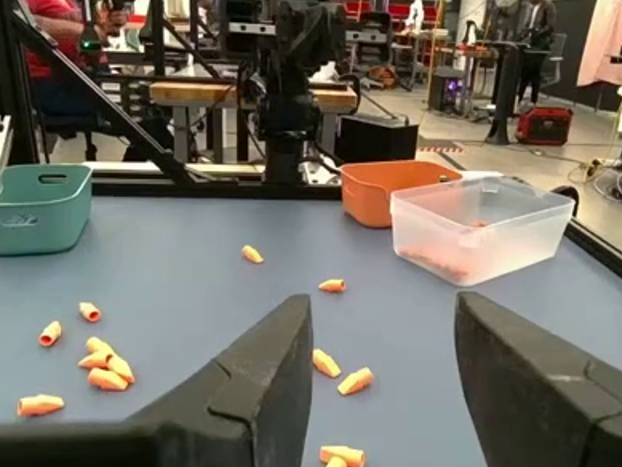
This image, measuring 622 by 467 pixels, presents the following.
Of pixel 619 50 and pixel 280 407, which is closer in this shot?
pixel 280 407

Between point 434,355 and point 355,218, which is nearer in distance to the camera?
point 434,355

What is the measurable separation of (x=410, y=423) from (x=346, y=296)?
0.170 m

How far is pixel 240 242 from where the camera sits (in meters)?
0.603

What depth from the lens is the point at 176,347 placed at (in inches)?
15.82

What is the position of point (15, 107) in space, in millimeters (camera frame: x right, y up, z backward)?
(-387, 164, -692)

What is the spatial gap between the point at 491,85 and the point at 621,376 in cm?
511.9

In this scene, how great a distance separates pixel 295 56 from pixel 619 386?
0.529m

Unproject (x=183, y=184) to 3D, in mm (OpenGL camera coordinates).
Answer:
(-180, 69, -743)

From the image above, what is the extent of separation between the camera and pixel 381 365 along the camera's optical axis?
389 mm

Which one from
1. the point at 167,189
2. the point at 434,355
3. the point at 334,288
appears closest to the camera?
the point at 434,355

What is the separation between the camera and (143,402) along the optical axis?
13.56 inches

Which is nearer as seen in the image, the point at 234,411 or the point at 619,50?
the point at 234,411

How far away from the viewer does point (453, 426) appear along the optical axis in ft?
1.082

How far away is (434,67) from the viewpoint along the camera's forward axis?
15.264 feet

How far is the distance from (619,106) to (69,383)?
16.545 feet

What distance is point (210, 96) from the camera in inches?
61.61

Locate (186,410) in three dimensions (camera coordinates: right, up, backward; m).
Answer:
(-0.014, -0.021, -0.061)

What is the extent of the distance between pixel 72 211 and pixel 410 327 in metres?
0.369

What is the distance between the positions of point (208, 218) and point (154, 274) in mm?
169

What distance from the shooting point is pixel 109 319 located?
0.439 m

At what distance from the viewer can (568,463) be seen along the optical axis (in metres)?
0.065

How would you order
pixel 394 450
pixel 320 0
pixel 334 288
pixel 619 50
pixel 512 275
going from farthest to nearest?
1. pixel 619 50
2. pixel 320 0
3. pixel 512 275
4. pixel 334 288
5. pixel 394 450
